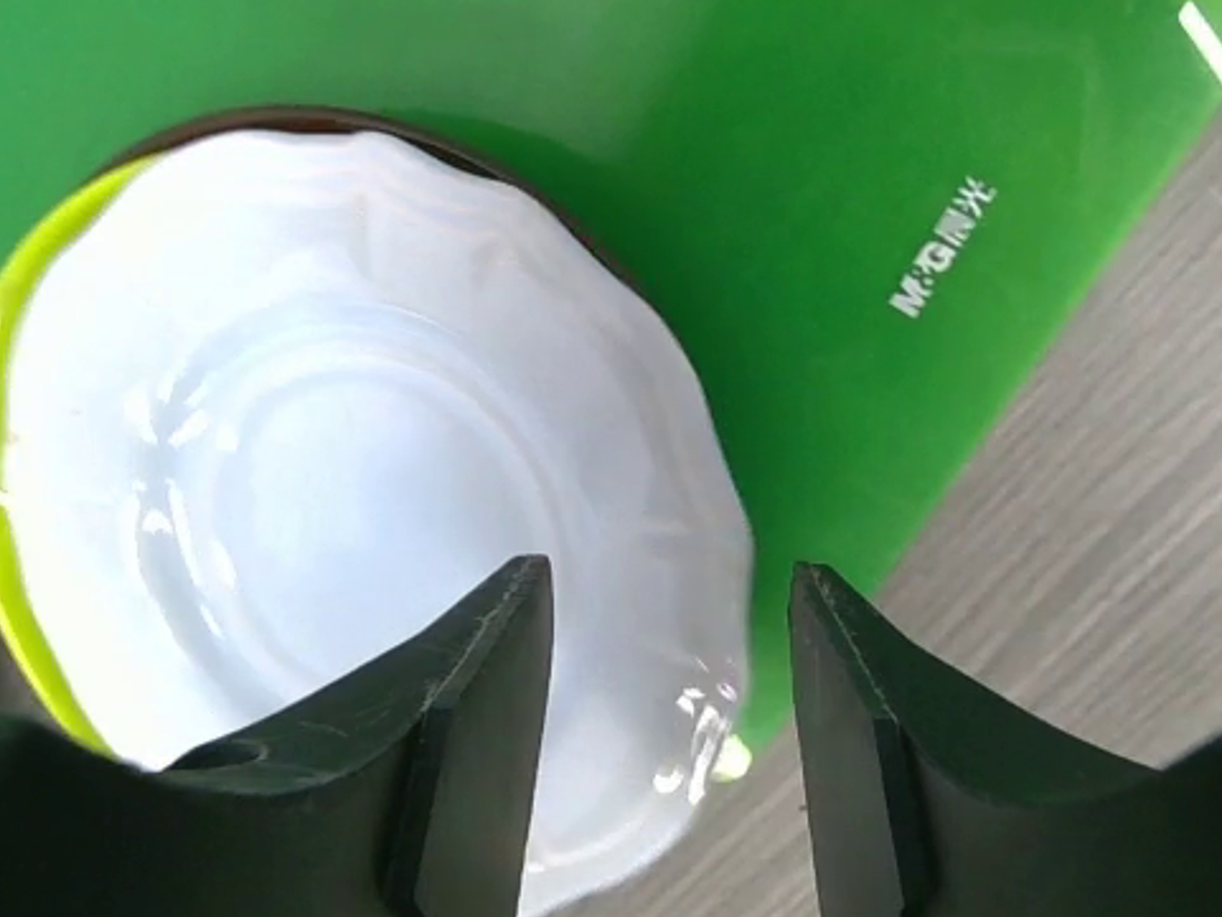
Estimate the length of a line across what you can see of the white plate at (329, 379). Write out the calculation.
True size ≈ 14.4 cm
Edges: (13, 348), (743, 643)
Size in pixels = √((743 - 13)² + (643 - 348)²) = 787 px
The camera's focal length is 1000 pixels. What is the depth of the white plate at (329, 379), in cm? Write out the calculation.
Depth = focal length · true size / size in pixels = 1000 · 14.4 / 787 = 18.3 cm
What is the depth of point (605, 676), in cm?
17.2
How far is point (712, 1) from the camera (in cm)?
16.7
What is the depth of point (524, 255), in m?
0.159
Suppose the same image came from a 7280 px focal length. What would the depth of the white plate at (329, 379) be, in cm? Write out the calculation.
Depth = focal length · true size / size in pixels = 7280 · 14.4 / 787 = 133.2 cm
